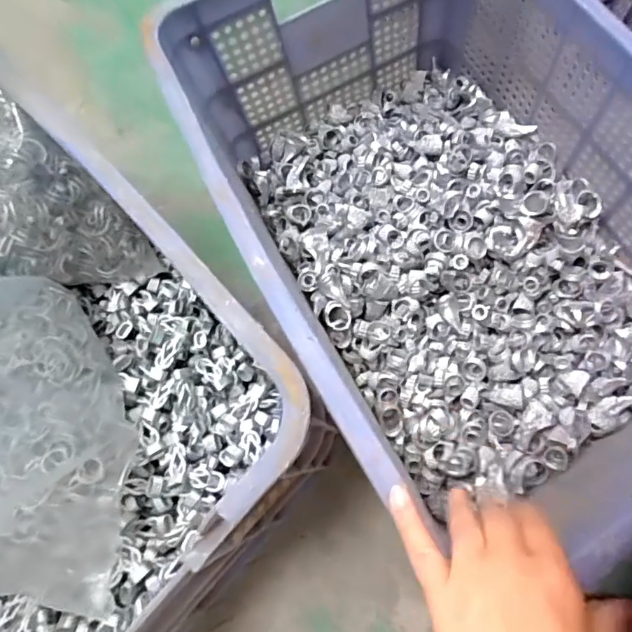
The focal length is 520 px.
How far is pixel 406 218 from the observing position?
52.7 centimetres

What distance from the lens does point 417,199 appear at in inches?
21.17

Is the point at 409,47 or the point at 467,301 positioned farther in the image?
the point at 409,47

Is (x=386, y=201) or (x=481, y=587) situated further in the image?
(x=386, y=201)

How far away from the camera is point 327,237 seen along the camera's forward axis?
0.550 m

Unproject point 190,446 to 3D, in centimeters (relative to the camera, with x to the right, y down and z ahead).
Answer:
(-9.9, 10.2, 46.9)

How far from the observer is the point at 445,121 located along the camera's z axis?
577mm

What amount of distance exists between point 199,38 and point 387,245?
0.882ft

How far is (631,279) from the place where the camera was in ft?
1.688

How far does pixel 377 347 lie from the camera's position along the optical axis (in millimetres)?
532

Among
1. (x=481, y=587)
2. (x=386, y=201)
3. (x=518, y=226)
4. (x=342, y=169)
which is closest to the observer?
(x=481, y=587)

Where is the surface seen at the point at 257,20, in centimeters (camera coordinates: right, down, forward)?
(-5.7, -29.1, 47.6)

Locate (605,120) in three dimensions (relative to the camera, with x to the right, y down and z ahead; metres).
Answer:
(0.270, -0.182, 0.426)

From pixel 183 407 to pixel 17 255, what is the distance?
7.16 inches

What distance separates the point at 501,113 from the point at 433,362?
0.963 ft

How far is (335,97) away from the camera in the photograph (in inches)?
24.80

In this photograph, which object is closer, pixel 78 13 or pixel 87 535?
pixel 87 535

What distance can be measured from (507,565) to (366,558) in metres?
0.317

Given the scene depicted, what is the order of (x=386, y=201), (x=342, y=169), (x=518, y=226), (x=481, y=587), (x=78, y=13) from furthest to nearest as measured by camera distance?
(x=78, y=13) > (x=342, y=169) > (x=386, y=201) > (x=518, y=226) > (x=481, y=587)

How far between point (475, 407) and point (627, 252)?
0.752ft

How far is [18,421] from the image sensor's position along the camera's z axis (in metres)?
0.453

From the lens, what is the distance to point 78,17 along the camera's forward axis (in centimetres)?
82.8

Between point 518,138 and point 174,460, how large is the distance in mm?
472
